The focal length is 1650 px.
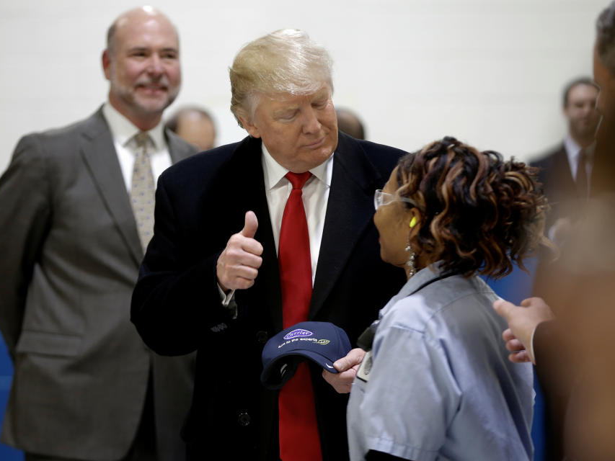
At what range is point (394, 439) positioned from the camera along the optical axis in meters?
2.60

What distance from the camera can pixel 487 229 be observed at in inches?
107

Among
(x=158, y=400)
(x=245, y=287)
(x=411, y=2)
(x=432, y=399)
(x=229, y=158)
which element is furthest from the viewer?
(x=411, y=2)

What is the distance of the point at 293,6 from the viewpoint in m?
8.45

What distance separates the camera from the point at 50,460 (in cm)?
485

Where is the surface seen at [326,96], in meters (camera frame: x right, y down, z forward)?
(0.04, -0.28, 3.44)

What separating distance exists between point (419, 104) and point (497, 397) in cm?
581

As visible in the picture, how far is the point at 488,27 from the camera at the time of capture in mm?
8321

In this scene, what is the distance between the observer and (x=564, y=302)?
228 cm

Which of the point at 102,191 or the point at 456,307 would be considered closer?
the point at 456,307

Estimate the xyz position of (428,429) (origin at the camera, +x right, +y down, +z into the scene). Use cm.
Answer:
(19, 31, 260)

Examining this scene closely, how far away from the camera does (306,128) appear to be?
3.39m

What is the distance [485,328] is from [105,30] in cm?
598

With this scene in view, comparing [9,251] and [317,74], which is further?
[9,251]

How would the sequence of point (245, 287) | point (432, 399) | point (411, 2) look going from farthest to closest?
point (411, 2) → point (245, 287) → point (432, 399)

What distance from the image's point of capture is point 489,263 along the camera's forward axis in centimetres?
277

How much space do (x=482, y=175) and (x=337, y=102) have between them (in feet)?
18.8

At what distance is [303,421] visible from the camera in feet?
11.1

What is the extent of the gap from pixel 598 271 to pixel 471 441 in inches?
38.0

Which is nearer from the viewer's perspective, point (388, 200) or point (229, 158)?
point (388, 200)

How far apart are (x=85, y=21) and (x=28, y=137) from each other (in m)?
3.45

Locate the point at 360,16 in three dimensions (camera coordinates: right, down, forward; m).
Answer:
(0.27, -1.09, 8.38)

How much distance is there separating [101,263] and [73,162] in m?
0.36
